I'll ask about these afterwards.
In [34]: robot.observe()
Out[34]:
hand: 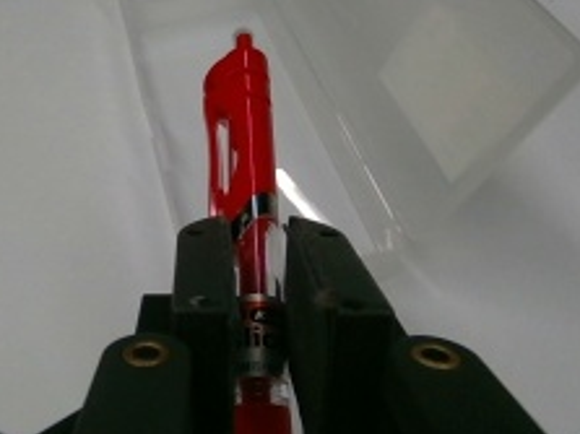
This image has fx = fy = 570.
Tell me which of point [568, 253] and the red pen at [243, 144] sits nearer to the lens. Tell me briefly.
Looks like the red pen at [243, 144].
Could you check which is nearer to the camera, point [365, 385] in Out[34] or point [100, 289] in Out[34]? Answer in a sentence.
The closer one is point [365, 385] in Out[34].
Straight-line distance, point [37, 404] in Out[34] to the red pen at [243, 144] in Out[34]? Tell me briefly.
Just about 4.7 inches.
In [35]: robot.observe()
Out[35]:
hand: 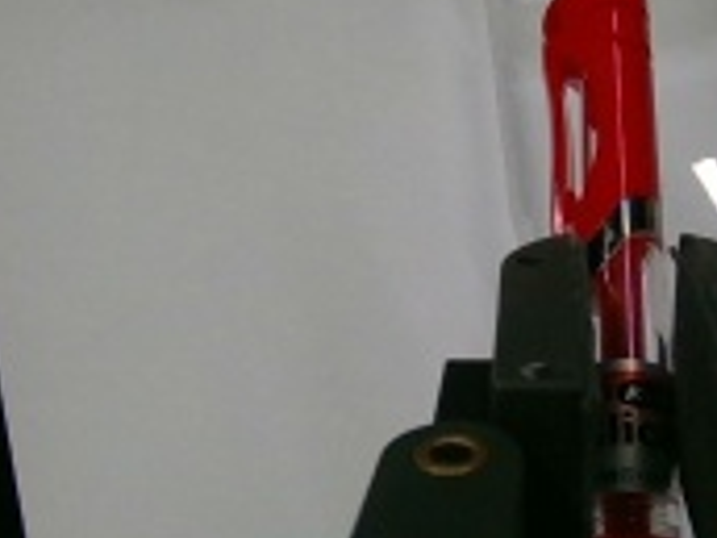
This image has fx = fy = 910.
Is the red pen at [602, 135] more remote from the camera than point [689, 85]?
no
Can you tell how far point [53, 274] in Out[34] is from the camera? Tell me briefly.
Somewhere near 7.8 inches.
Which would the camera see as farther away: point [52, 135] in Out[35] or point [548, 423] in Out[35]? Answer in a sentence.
That would be point [52, 135] in Out[35].
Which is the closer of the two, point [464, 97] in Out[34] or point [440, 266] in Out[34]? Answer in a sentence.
Point [464, 97] in Out[34] is closer to the camera.
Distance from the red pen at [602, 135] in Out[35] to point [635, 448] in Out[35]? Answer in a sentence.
I'd say 1.5 inches.
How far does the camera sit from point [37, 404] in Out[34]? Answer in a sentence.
That's 6.7 inches.
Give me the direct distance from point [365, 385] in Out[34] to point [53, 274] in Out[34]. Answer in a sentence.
That's roughly 6.2 inches.
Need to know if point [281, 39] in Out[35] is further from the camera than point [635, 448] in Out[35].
yes
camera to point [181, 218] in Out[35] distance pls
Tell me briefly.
Roughly 10.1 inches.
